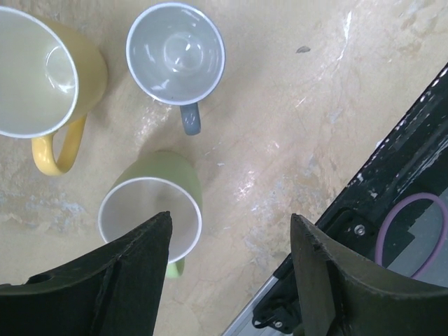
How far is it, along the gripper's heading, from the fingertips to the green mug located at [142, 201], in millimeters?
90 millimeters.

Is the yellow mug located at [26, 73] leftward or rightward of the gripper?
Left.

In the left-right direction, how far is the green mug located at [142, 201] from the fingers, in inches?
3.6 inches left.

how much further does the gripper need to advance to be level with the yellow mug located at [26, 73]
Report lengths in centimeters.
14.9 centimeters.

